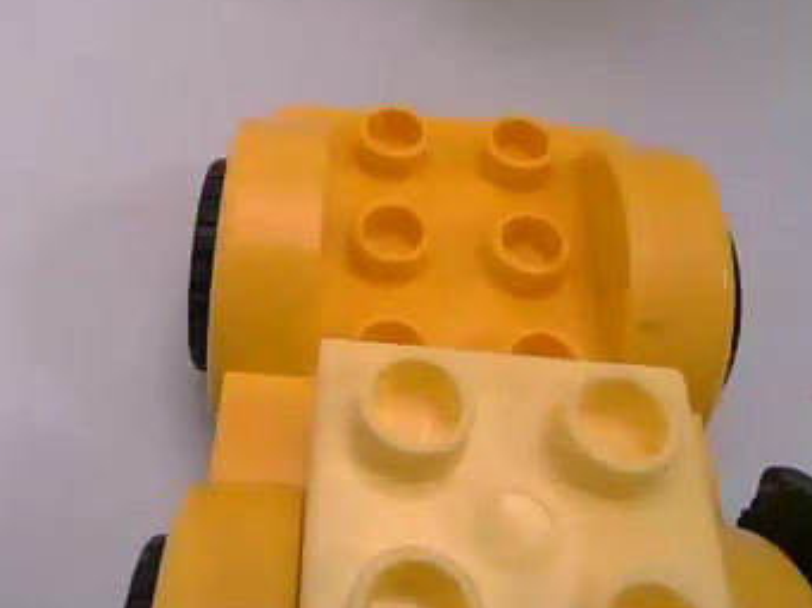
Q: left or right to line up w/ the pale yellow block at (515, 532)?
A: right
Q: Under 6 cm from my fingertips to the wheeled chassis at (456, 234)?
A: yes
